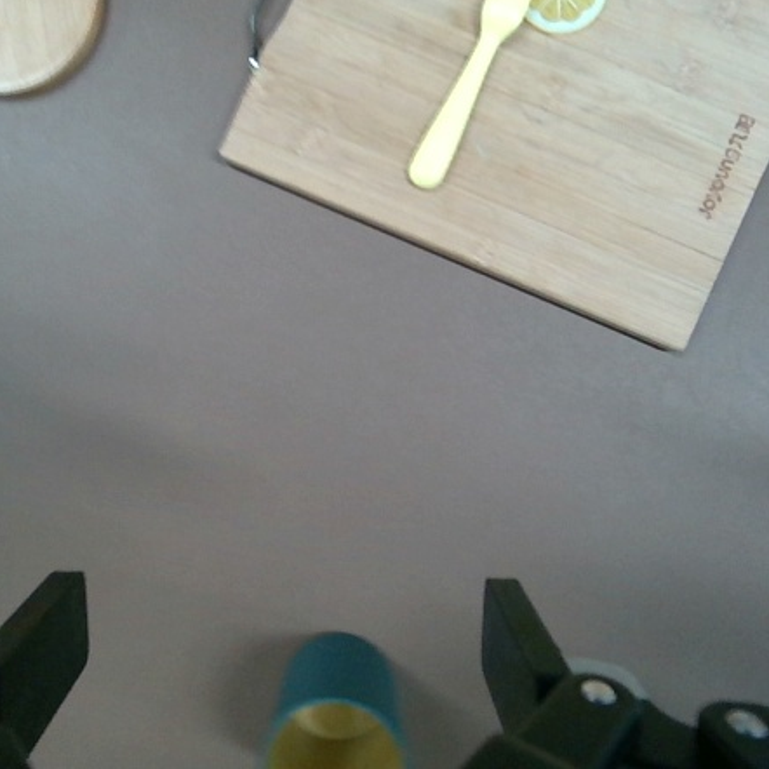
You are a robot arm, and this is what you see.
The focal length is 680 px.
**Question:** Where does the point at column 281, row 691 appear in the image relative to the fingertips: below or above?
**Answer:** below

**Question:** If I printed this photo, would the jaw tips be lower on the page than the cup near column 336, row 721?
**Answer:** no

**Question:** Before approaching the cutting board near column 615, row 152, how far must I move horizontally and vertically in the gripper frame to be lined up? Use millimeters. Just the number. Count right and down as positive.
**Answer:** (194, -171)

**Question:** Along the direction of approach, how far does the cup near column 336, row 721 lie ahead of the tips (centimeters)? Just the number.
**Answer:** 27.7

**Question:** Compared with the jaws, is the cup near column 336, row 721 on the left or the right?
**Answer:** right

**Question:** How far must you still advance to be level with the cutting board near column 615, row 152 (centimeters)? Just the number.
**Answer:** 28.4

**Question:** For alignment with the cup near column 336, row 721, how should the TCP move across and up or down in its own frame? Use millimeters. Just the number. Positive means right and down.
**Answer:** (15, 211)

